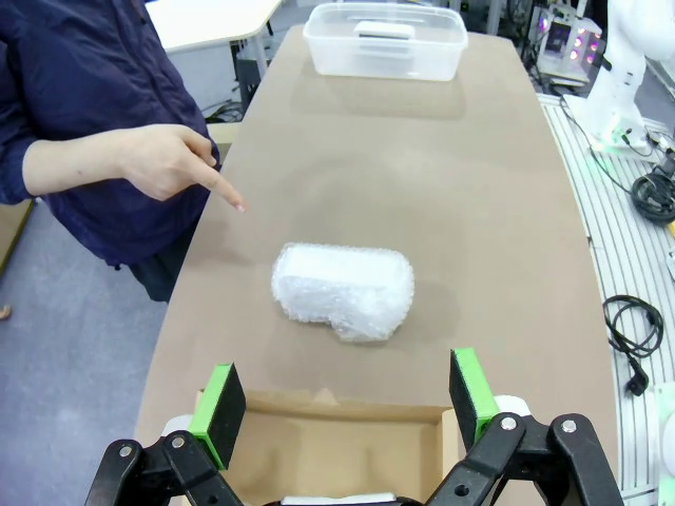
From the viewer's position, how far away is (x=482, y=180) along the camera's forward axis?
57.7 centimetres

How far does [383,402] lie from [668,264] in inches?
27.68

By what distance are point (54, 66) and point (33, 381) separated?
1.672 m

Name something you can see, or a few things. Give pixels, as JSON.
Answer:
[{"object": "bare white clock", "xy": [382, 32]}, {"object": "clear plastic bin", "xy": [385, 62]}]

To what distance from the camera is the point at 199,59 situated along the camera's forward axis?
8.335 feet

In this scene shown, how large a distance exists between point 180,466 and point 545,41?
3032mm

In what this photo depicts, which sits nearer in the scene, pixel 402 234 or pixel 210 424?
pixel 210 424

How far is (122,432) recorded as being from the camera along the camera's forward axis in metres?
1.231

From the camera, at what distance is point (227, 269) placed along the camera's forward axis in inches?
20.12

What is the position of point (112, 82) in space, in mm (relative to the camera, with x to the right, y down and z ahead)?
(-332, -257, 445)

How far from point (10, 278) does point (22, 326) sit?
400 mm

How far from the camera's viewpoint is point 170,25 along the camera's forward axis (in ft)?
3.417

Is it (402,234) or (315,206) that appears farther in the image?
(315,206)

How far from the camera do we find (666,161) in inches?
28.94

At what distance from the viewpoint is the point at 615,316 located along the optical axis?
1.871ft

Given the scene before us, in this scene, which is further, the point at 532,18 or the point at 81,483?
the point at 532,18

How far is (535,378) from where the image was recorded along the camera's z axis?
41.0cm

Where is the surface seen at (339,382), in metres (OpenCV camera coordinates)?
(-0.003, 0.140, 0.425)
